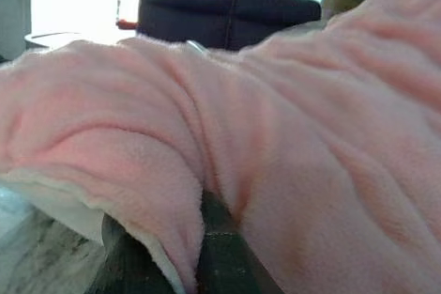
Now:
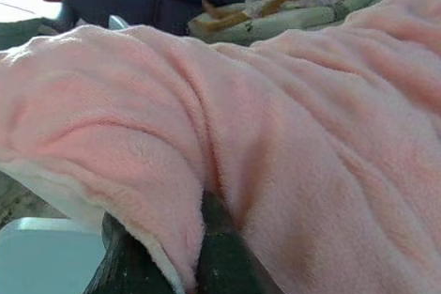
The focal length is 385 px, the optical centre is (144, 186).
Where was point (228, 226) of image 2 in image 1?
on the gripper
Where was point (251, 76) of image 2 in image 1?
moved
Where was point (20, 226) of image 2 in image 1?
hidden
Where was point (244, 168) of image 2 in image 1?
moved
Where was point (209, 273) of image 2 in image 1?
on the gripper
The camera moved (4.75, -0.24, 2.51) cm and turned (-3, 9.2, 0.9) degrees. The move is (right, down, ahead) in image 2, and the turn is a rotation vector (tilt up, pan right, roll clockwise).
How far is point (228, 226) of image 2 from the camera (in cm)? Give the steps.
Same point in image 1: it moves with the camera, so can't triangulate
Estimated depth ≈ 7.0 cm
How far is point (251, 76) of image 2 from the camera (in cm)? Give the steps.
Same point in image 1: it moved, so can't triangulate
Estimated depth ≈ 11.7 cm
